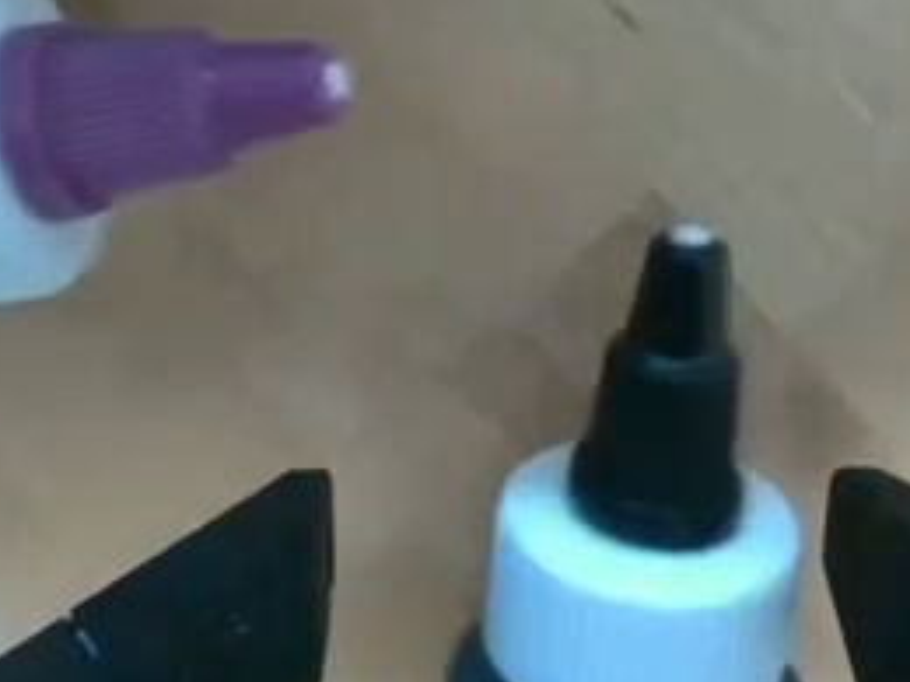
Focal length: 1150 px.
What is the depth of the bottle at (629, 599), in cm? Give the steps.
Actual span ≈ 2.6 cm
Opposite edges: (489, 594), (793, 607)
Apparent span = √((793 - 489)² + (607 - 594)²) = 304 px
Distance from the camera = focal length × actual span / apparent span = 1150 × 2.6 / 304 = 9.8 cm
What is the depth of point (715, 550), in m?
0.096
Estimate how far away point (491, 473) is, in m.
0.121
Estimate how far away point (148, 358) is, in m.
0.118
